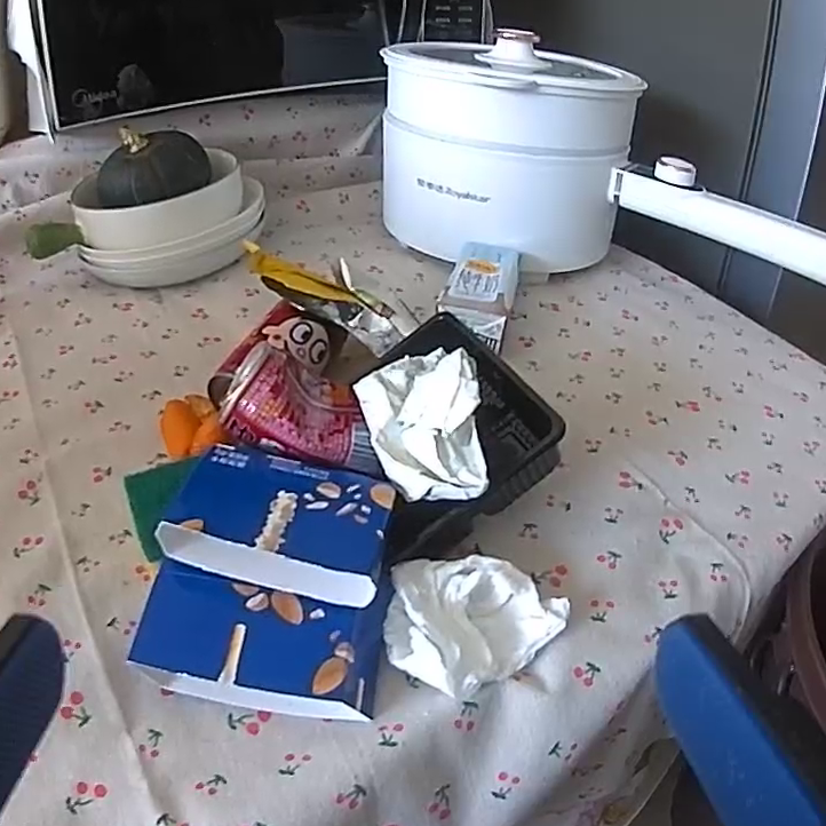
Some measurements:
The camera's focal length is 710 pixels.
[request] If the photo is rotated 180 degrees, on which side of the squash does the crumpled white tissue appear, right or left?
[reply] left
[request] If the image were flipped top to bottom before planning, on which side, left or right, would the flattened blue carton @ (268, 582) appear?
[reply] left
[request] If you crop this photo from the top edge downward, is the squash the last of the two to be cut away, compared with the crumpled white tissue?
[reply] no
